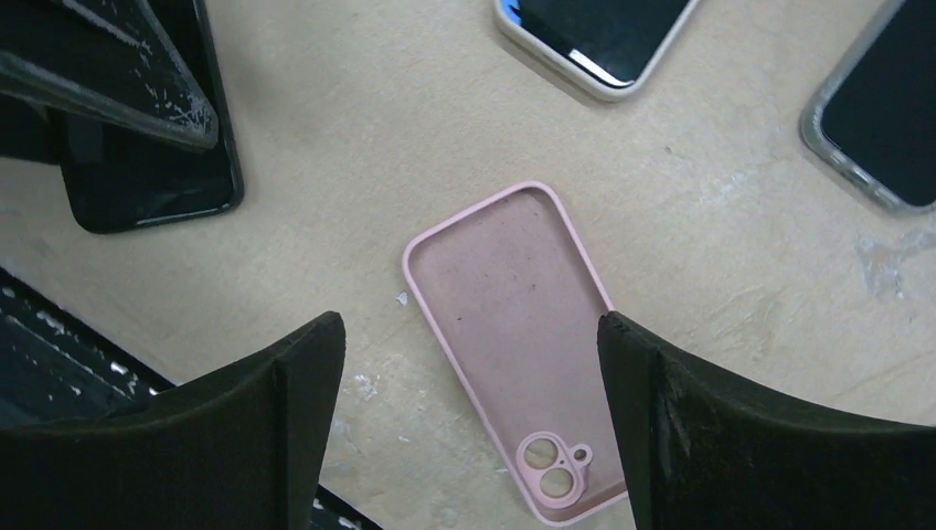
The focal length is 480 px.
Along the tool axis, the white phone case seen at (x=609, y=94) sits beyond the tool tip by 4.1 in.
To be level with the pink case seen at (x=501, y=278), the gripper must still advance 2.1 in.
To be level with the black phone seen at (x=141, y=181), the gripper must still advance 3.0 in.
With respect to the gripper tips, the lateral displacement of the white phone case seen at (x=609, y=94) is 2.3 in to the right.
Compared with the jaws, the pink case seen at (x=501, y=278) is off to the right.
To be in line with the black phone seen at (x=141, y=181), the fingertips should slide 5.6 in to the left.
